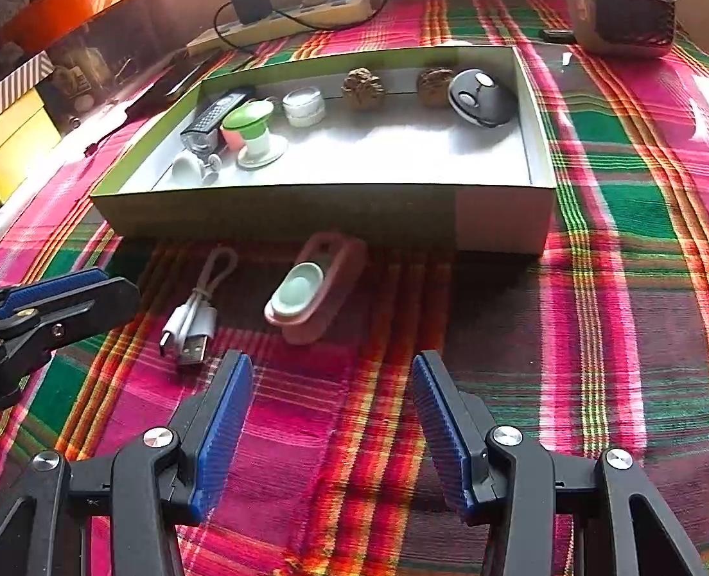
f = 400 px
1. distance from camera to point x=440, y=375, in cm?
10.5 cm
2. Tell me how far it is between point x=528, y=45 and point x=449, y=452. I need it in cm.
34.9 cm
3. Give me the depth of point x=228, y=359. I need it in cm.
10.8 cm
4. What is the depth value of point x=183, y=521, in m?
0.062 m
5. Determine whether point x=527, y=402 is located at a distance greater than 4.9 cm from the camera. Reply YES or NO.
YES
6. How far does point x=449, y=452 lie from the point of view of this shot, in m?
0.083 m
